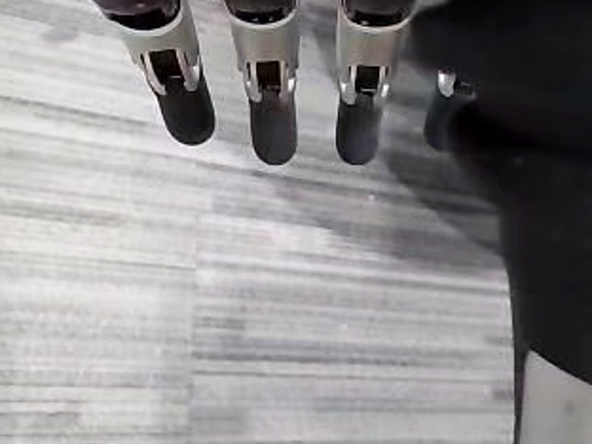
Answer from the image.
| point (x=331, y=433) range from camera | 23 inches |
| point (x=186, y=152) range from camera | 26 inches |
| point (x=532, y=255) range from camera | 3 inches |
